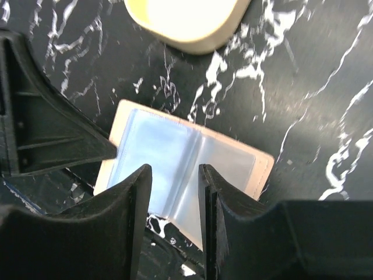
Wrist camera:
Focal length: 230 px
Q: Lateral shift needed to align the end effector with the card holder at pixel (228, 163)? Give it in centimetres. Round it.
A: The horizontal offset in the image from the tool tip to the card holder at pixel (228, 163) is 5 centimetres to the right.
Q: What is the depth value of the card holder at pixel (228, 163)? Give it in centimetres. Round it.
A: Relative to the camera, the card holder at pixel (228, 163) sits at a depth of 21 centimetres.
